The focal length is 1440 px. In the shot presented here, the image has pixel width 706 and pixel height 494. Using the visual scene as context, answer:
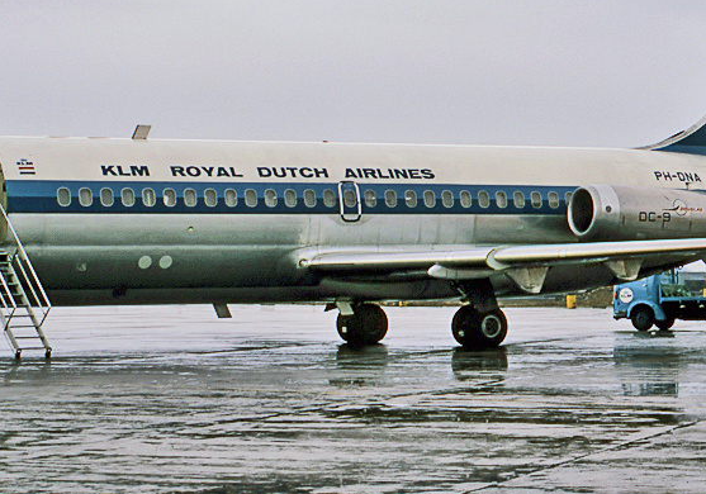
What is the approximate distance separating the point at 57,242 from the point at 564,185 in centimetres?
1016

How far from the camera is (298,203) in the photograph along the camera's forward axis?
2499cm

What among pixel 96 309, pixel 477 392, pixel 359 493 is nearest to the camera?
pixel 359 493

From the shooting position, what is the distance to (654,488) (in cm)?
907

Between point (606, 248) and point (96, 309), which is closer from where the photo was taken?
point (606, 248)

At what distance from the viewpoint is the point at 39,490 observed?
30.0ft

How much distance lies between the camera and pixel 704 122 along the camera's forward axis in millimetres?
29970

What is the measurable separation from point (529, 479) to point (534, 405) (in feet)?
17.1

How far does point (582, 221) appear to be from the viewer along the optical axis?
27361mm

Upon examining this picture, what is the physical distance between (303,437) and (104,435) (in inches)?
68.1

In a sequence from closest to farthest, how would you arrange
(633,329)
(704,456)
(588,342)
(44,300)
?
1. (704,456)
2. (44,300)
3. (588,342)
4. (633,329)

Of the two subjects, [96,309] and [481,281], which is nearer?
[481,281]

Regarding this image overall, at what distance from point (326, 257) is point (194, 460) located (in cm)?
1425

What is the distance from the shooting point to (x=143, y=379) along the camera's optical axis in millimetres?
18825

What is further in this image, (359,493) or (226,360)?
(226,360)

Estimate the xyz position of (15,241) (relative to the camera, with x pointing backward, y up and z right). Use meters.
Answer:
(-22.53, 0.09, -5.25)

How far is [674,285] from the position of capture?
1449 inches

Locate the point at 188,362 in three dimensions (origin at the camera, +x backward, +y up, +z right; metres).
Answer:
(-22.31, -1.79, -2.54)

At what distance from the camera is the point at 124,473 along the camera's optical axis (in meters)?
9.99

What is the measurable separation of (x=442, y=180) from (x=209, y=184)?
475 cm

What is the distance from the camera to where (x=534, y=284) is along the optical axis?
25.6 metres

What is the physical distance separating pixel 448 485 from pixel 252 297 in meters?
15.9

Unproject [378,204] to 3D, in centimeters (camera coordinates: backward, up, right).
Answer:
(-2586, 76, 46)
